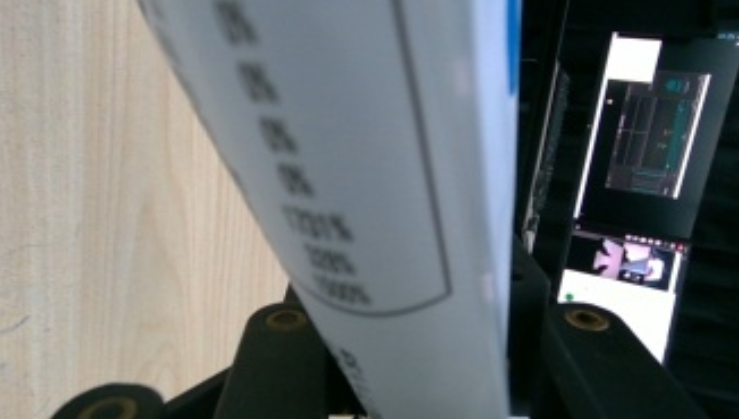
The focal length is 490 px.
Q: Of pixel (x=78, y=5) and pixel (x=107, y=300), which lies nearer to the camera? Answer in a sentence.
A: Between pixel (x=78, y=5) and pixel (x=107, y=300), the one more in the foreground is pixel (x=78, y=5).
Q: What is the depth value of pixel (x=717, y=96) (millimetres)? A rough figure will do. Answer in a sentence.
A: From the lens, pixel (x=717, y=96) is about 1757 mm away.
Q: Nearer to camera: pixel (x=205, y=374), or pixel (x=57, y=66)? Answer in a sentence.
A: In the depth comparison of pixel (x=205, y=374) and pixel (x=57, y=66), the closer one is pixel (x=57, y=66).
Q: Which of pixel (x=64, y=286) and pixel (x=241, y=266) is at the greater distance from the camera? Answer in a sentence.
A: Of pixel (x=64, y=286) and pixel (x=241, y=266), the one farther from the camera is pixel (x=241, y=266).
